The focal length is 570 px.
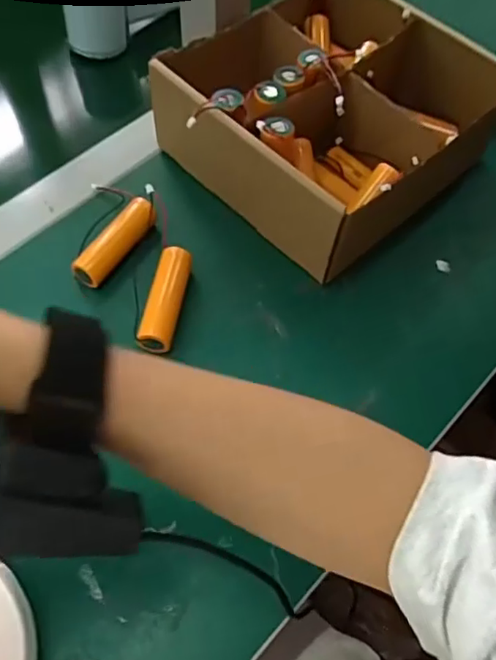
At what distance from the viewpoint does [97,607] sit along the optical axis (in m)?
0.29

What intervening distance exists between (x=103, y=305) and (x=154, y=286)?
0.04 meters

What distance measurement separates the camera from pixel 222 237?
419 millimetres

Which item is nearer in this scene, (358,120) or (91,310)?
(91,310)

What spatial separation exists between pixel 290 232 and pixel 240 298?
0.188ft

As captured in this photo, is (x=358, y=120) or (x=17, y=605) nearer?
(x=17, y=605)

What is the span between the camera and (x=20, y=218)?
42.2 centimetres

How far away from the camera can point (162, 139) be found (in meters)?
0.45

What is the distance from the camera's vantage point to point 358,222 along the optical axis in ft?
1.20

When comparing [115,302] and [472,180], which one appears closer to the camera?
[115,302]

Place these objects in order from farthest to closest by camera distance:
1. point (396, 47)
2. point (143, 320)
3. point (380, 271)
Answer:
point (396, 47)
point (380, 271)
point (143, 320)

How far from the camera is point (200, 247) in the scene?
0.41 m

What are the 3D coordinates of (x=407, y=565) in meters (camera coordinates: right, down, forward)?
(0.062, 0.092, 0.217)

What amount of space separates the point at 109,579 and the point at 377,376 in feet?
0.67

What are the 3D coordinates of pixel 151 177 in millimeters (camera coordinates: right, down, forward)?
(-75, -118, 448)

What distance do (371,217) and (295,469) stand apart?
0.683 ft

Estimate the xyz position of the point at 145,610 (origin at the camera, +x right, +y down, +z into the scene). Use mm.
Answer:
(-54, 148, 290)

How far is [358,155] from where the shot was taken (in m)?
0.44

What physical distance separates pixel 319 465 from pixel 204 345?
163 millimetres

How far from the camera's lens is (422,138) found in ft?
1.27

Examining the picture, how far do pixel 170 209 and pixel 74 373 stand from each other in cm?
25.7

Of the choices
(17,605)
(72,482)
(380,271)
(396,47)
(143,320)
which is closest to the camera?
(72,482)

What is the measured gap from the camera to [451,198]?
45.6cm
